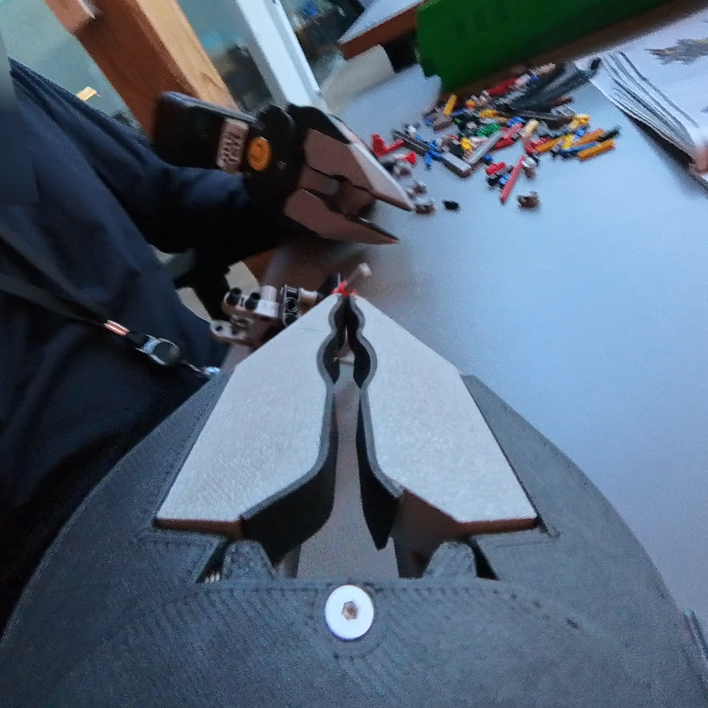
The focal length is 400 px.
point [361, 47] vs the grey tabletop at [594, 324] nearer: The grey tabletop at [594, 324]
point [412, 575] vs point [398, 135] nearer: Point [412, 575]
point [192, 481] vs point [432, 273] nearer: Point [192, 481]
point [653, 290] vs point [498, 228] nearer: Point [653, 290]
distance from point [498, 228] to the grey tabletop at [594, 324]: 0.11 m
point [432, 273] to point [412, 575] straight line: 0.19 m
